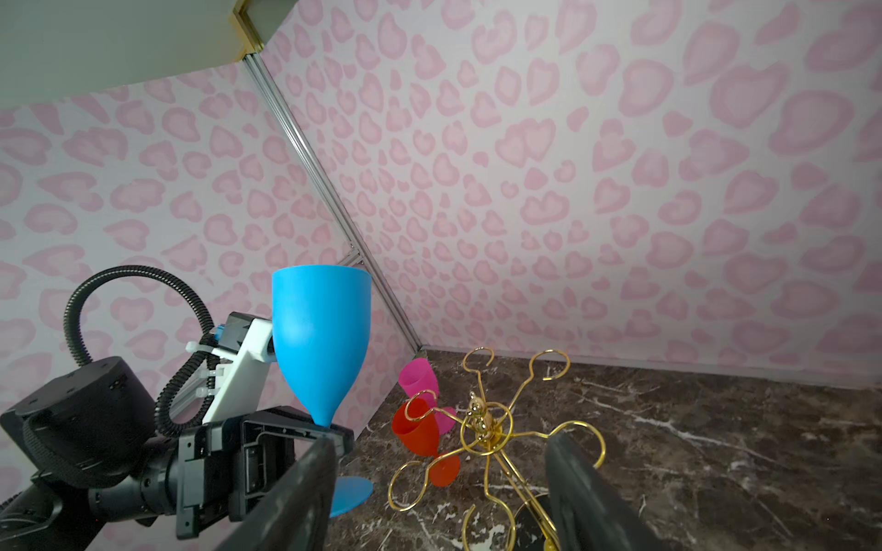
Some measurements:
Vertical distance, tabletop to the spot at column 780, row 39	496 mm
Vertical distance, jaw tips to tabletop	521 mm
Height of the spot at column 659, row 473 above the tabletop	0 mm
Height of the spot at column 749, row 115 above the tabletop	423 mm
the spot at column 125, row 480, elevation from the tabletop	491 mm
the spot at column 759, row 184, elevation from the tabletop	327 mm
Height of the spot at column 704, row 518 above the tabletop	0 mm
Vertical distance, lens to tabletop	599 mm
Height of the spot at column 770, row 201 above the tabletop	299 mm
